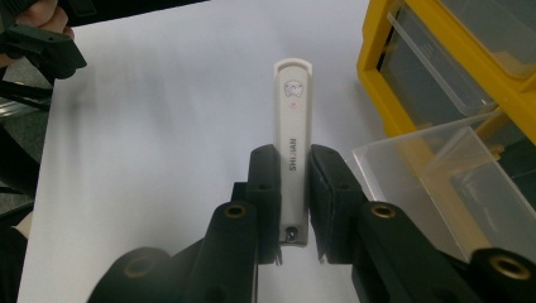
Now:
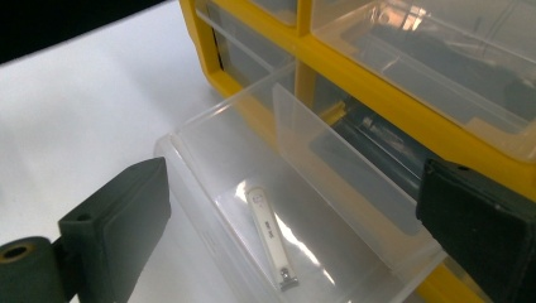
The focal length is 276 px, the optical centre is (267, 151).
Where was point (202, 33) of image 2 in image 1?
[380, 32]
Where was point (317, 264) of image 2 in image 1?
hidden
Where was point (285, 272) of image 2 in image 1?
hidden
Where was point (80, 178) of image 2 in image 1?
[230, 130]
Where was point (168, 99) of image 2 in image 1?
[315, 80]
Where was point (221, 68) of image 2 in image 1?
[378, 68]
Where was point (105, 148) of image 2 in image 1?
[254, 110]
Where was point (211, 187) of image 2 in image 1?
hidden
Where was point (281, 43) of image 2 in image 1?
[488, 87]
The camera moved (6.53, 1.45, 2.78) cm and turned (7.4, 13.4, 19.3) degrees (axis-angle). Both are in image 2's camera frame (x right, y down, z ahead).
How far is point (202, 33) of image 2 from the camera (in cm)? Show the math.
Same point in image 1: (380, 32)
Lens distortion: small
With the camera's turn undone = (380, 32) rotated by (-7.4, -13.4, -19.3) degrees = (273, 59)
Disparity in x = 273 - 202 = 71 px
Pixels from centre = 273 - 267 = 6 px
Depth = (focal length · move right - pixels from centre · move ahead) / disparity = (276 · 6.53 - 6 · 2.78) / 71 = (1802.28 - 16.68) / 71 = 1785.6 / 71 = 25.1 cm
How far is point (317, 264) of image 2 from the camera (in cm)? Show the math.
Same point in image 1: hidden, so can't triangulate
Depth by eye ≈ 19.3 cm
